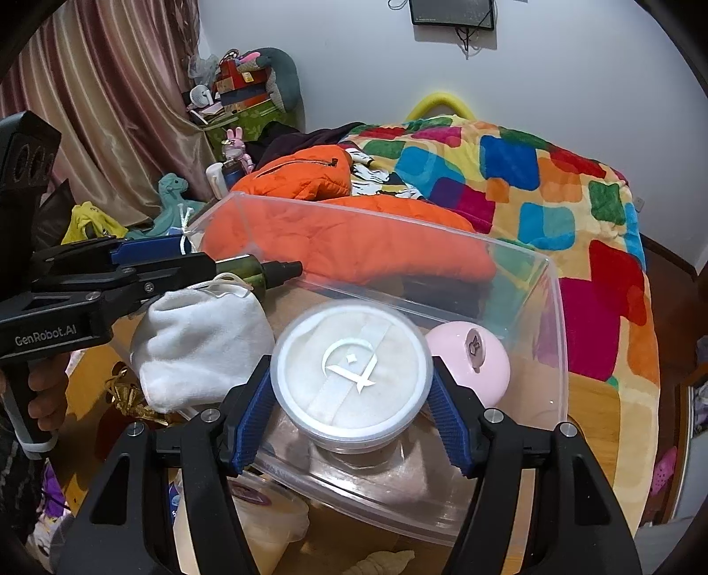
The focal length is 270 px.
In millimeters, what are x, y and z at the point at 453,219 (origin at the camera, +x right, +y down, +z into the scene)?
(141, -99, 339)

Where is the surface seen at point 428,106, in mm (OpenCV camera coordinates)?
(427, -998, 1162)

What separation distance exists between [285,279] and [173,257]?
0.369ft

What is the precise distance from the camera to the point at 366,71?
1139 mm

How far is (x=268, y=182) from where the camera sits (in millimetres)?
340

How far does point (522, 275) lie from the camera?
0.491ft

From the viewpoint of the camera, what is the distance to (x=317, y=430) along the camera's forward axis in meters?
0.083

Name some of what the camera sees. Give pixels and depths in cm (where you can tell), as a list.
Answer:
- white drawstring pouch [199, 345]: 11.0 cm
- dark green bottle [256, 271]: 19.8 cm
- clear plastic box [548, 283]
- round white powder-puff jar [352, 367]: 9.6 cm
- pink round case [471, 358]: 13.0 cm

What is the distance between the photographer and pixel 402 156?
56.0 cm

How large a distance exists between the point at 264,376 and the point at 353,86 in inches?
65.98

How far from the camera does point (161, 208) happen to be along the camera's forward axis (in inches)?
56.60

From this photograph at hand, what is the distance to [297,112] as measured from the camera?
1490 millimetres

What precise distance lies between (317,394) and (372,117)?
167.7cm

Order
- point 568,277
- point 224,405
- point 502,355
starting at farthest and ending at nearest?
point 568,277 > point 502,355 > point 224,405

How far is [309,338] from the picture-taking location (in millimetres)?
104

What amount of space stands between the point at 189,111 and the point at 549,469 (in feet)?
6.745

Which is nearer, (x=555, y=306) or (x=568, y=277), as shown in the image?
(x=555, y=306)

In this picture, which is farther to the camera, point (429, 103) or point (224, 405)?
point (429, 103)
